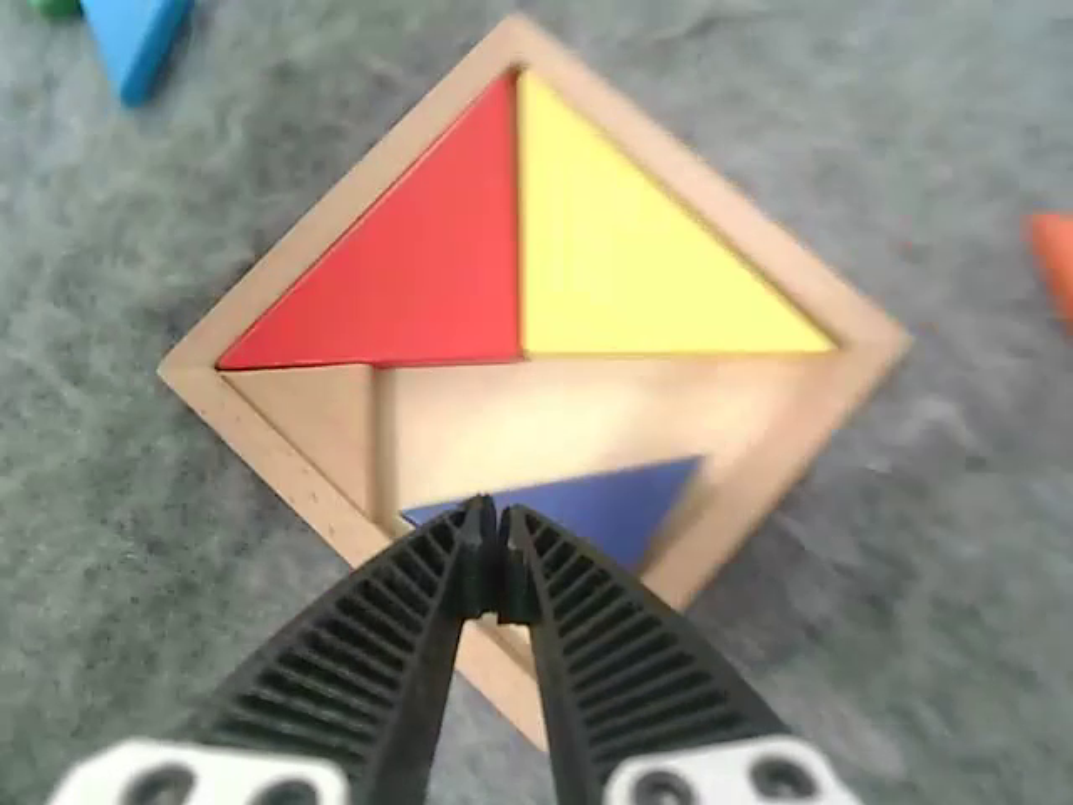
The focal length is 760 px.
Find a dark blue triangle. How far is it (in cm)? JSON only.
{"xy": [616, 510], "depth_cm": 17.3}
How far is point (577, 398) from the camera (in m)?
0.181
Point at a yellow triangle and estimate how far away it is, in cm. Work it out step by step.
Pixel: (627, 275)
Opposite edges: (551, 352), (681, 206)
Size in pixels = √((681 - 551)² + (352 - 206)²) = 195 px
True size ≈ 4.7 cm
Depth = focal length × true size / size in pixels = 760 × 4.7 / 195 = 18.3 cm
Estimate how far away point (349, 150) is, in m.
0.196
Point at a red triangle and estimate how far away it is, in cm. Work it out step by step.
Pixel: (414, 285)
Opposite edges: (363, 219), (504, 359)
Size in pixels = √((504 - 363)² + (359 - 219)²) = 199 px
True size ≈ 4.8 cm
Depth = focal length × true size / size in pixels = 760 × 4.8 / 199 = 18.3 cm
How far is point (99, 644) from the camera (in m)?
0.176
